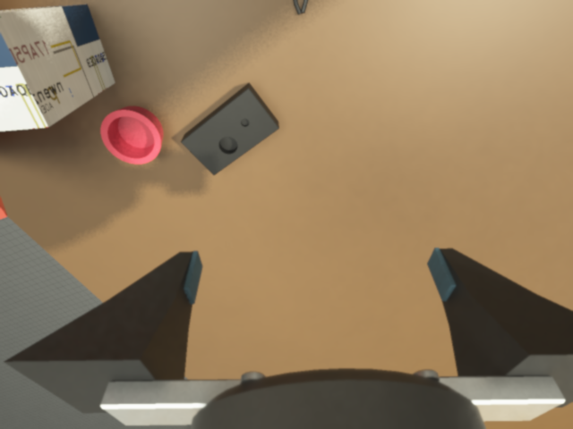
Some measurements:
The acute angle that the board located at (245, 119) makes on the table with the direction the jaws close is 35°.
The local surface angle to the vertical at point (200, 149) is 90°.
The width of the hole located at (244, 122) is 0.6 cm.
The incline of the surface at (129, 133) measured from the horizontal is 0°.
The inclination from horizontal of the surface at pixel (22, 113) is 0°.
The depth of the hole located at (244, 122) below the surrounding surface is 0.3 cm.
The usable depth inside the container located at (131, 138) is 1.5 cm.
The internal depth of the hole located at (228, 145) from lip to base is 0.7 cm.
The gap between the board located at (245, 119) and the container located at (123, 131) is 1.4 cm.
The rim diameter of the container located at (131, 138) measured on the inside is 3.2 cm.
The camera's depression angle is 55°.
